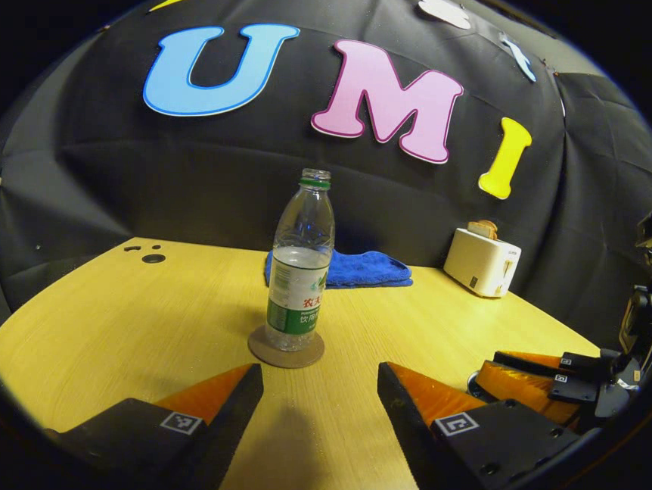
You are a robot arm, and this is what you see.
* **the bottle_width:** 2.5 cm.
